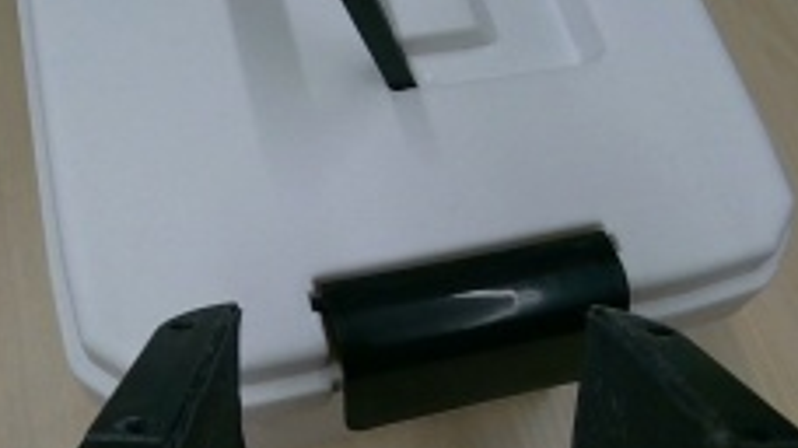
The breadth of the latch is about 0.035 m.
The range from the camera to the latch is 0.164 m.
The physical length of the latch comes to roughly 0.068 m.
